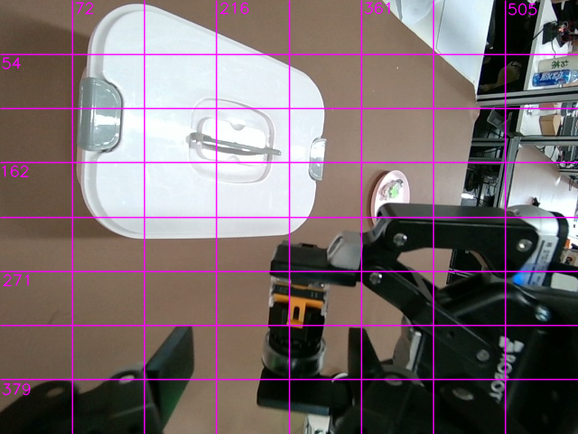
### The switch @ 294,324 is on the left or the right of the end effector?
Should be right.

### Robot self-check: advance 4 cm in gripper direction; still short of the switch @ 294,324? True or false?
False

